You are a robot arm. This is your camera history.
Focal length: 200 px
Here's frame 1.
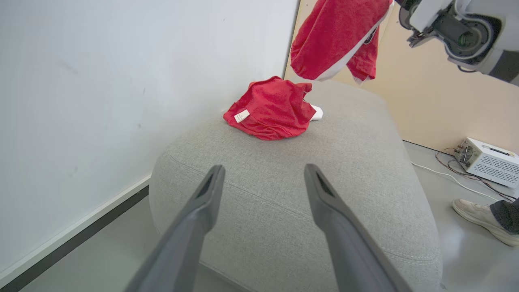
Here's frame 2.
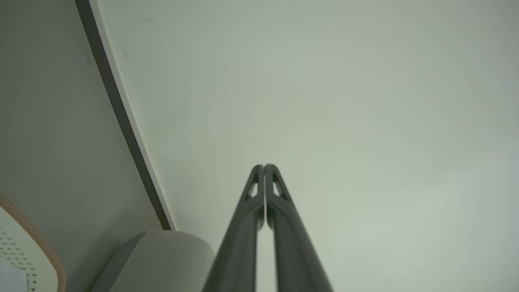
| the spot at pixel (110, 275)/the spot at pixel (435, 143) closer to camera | The spot at pixel (110, 275) |
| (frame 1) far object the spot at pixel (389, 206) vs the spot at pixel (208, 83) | The spot at pixel (208, 83) |
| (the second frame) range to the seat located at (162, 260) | 0.598 m |
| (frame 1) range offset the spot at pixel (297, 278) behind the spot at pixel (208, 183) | 0.221 m |
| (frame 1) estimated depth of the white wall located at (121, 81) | 0.477 m |
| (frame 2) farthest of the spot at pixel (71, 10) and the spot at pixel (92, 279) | The spot at pixel (92, 279) |
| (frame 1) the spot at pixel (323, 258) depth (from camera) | 0.292 m |
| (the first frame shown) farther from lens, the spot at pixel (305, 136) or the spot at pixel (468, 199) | The spot at pixel (468, 199) |
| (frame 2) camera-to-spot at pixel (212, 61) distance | 0.569 m |
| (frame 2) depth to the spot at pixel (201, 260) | 0.630 m |
